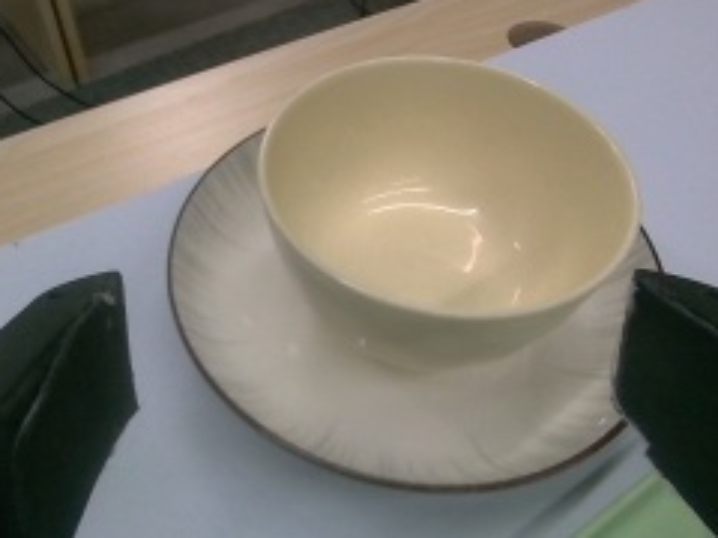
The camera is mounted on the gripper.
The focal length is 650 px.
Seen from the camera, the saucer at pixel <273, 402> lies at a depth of 21.7 cm.
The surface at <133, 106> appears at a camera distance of 36.6 cm.
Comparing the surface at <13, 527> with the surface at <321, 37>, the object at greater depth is the surface at <321, 37>.
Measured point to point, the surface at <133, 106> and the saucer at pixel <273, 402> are 22.7 cm apart.
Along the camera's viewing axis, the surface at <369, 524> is 20.8 cm out.
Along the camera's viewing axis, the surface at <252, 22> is 158.6 cm out.
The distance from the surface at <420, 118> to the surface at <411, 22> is 21.6 cm.
